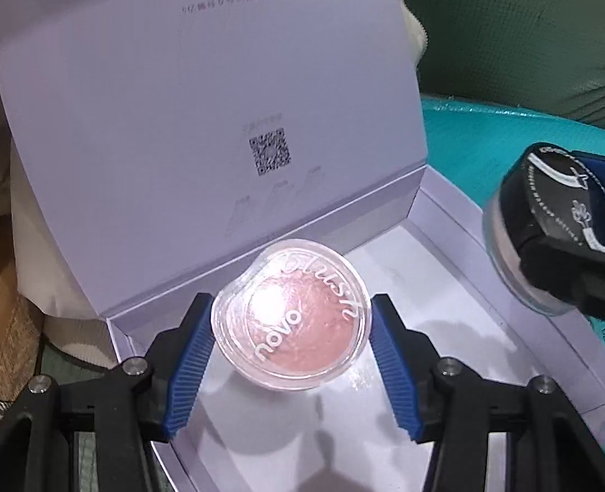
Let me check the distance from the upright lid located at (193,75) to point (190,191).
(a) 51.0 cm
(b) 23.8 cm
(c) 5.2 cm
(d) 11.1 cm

(c) 5.2 cm

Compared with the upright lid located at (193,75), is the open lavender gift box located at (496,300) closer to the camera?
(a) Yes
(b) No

(b) No

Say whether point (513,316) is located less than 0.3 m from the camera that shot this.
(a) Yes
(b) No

(a) Yes

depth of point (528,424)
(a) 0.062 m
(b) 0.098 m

(a) 0.062 m

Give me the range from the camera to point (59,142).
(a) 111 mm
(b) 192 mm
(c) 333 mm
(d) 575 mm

(a) 111 mm

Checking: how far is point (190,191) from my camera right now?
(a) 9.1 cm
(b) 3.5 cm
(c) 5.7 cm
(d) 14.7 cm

(d) 14.7 cm

